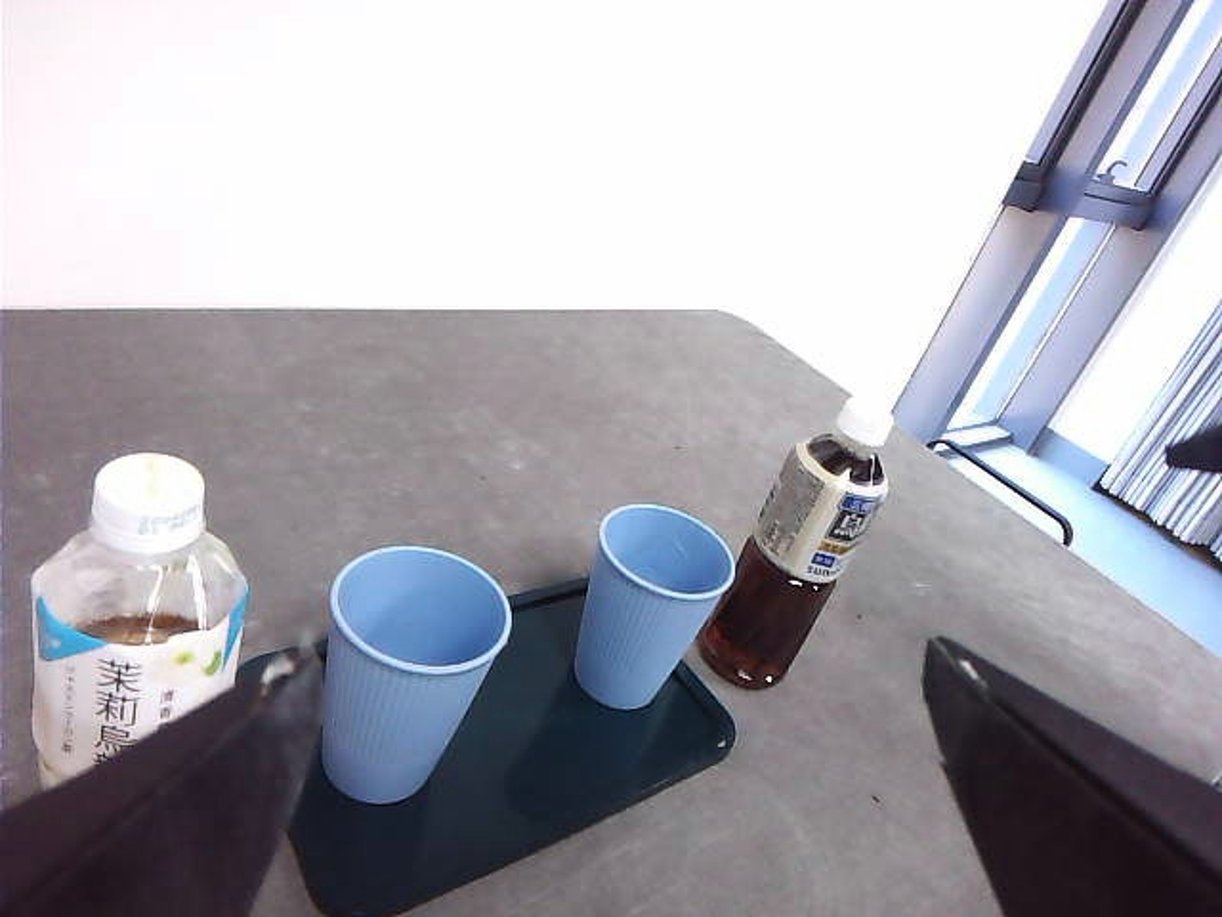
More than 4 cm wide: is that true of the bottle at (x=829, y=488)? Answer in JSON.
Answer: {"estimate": true}
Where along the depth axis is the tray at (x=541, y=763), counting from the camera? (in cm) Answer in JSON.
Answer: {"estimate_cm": 49.2}
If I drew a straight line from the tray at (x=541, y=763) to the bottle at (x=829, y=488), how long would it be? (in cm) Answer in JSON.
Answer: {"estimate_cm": 23.2}
